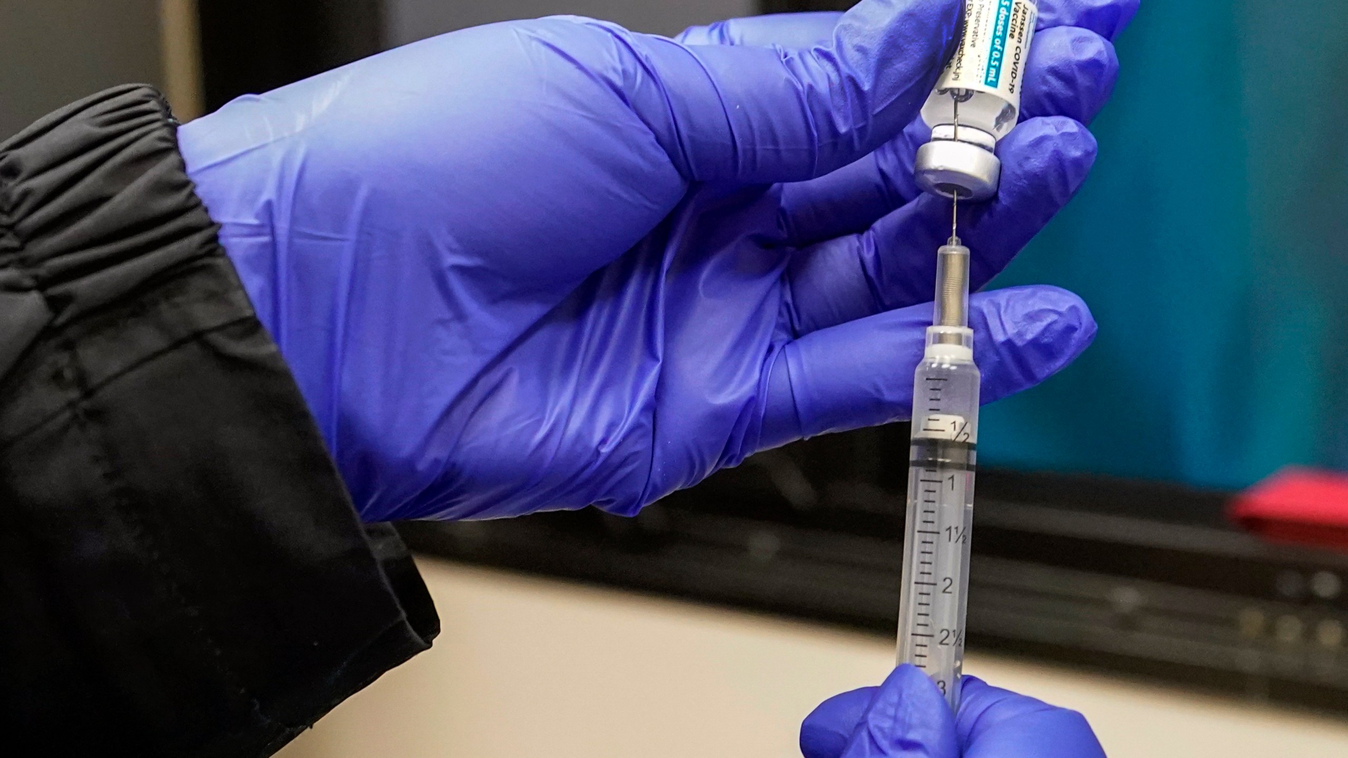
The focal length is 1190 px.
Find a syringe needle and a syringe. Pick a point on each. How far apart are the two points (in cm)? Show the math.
Syringe needle: at (954, 190), depth ~ 19.8 cm
Syringe: at (942, 483), depth ~ 19.6 cm
Offset across the image ~ 4.9 cm
Depth offset = 19.8 - 19.6 = 0.2 cm
Straight-line distance = sqrt(offset across the image**2 + depth offset**2) = sqrt(4.9**2 + 0.2**2) = 4.9 cm
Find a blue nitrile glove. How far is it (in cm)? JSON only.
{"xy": [944, 730], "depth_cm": 18.3}
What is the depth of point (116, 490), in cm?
17.4
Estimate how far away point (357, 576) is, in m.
0.184
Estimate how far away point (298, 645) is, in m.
0.187
